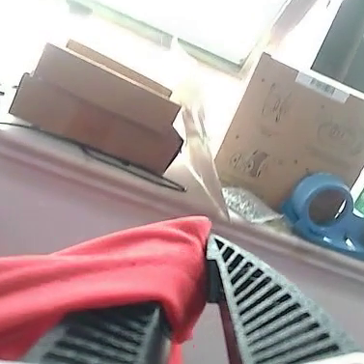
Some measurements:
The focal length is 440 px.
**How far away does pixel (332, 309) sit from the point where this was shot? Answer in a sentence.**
The camera sees pixel (332, 309) at a depth of 23.7 inches.

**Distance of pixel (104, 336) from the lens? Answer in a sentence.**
The depth of pixel (104, 336) is 3.6 inches.

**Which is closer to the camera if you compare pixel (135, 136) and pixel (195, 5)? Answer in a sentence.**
Of pixel (195, 5) and pixel (135, 136), the one nearer the lens is pixel (135, 136).

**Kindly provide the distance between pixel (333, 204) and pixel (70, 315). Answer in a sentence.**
A straight line from pixel (333, 204) to pixel (70, 315) would be 22.9 inches long.

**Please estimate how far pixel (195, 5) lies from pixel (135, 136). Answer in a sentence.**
The distance of pixel (195, 5) from pixel (135, 136) is about 22.3 inches.

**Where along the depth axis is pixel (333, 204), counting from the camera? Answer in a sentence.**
The distance from the camera to pixel (333, 204) is 24.7 inches.

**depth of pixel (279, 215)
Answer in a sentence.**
The distance from the camera to pixel (279, 215) comes out to 23.9 inches.

